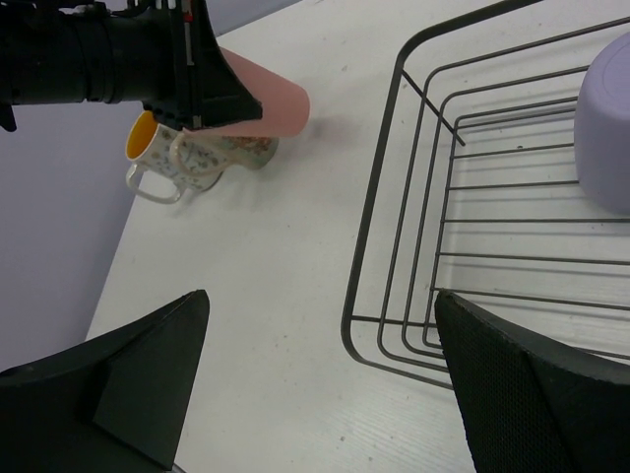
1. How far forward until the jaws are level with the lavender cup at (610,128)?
The lavender cup at (610,128): 83 mm.
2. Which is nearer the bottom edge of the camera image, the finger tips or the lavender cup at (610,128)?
The finger tips are nearer the bottom of the camera image than the lavender cup at (610,128).
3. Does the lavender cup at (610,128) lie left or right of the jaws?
It's right for the lavender cup at (610,128).
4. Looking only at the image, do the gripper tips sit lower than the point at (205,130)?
Yes.
